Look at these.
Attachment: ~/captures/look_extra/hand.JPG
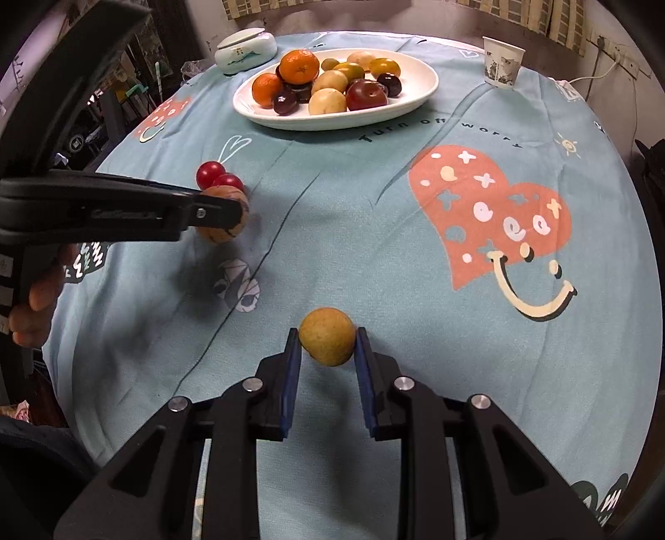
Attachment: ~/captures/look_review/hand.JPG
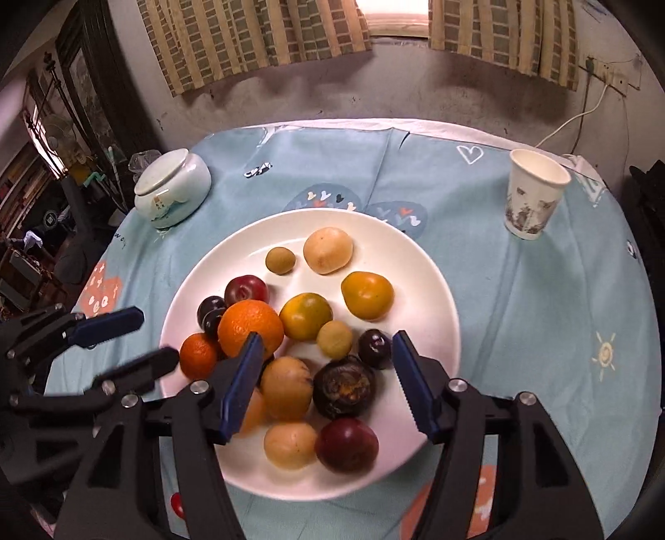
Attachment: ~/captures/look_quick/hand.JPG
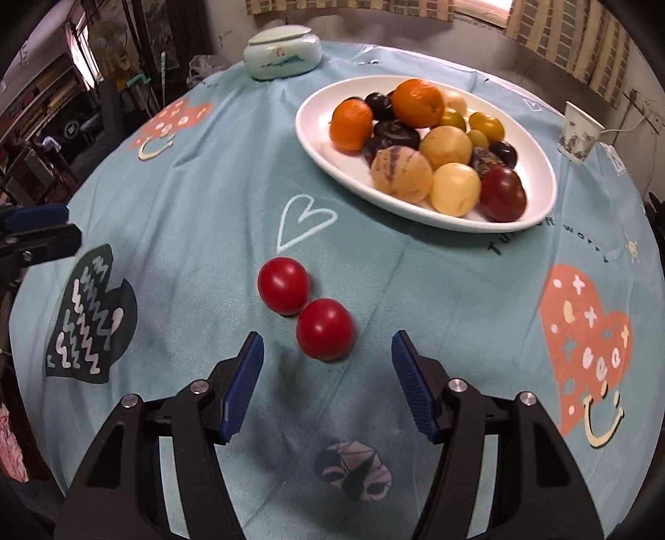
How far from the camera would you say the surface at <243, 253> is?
6.7 in
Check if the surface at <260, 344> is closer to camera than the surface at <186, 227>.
yep
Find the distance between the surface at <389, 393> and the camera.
4.9 in
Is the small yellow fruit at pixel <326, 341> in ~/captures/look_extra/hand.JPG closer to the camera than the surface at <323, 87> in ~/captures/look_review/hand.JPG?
yep
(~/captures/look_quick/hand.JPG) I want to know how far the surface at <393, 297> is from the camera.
5.8 in
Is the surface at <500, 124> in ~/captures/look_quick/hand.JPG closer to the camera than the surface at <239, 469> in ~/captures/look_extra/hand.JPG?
nope
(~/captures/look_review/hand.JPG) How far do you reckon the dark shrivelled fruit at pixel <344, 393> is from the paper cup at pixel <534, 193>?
9.6 in
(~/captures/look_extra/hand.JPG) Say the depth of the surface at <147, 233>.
3.4 in
